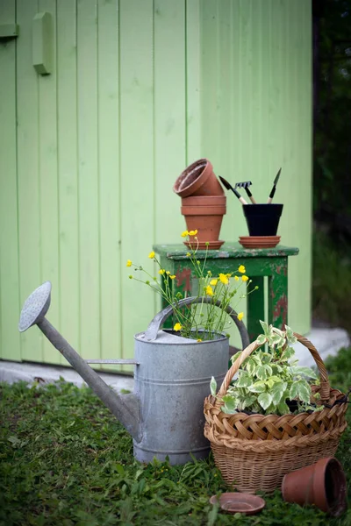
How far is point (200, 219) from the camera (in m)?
3.199
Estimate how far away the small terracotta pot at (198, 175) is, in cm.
319.1
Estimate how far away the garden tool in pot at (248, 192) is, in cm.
325.2
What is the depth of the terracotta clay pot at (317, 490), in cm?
226.2
